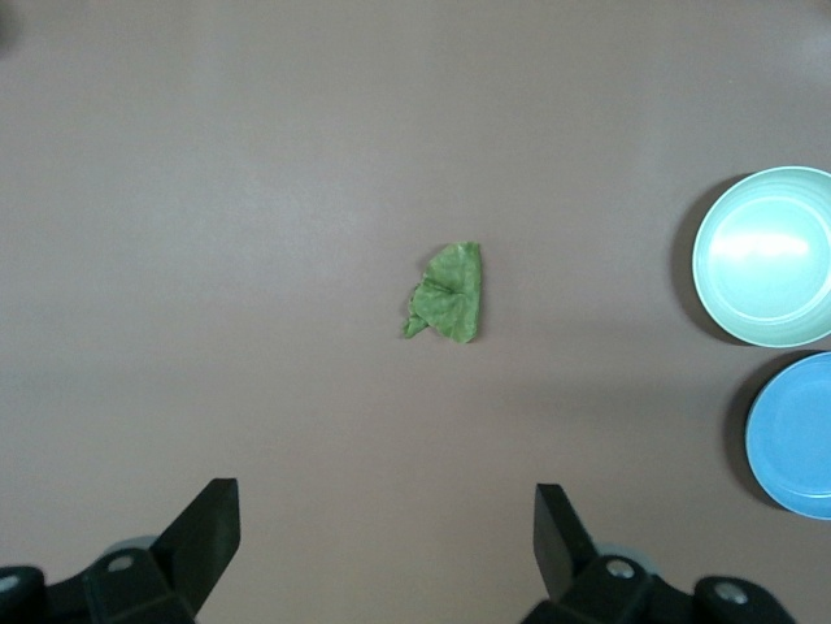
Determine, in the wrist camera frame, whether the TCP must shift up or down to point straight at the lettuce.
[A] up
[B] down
A
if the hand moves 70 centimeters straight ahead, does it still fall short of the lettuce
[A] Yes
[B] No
B
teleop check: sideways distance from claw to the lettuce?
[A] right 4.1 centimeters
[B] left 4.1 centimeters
A
